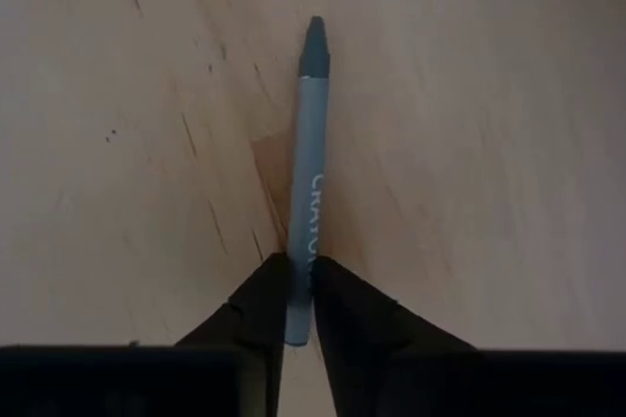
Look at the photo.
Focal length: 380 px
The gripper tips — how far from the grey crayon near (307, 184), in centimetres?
2.9

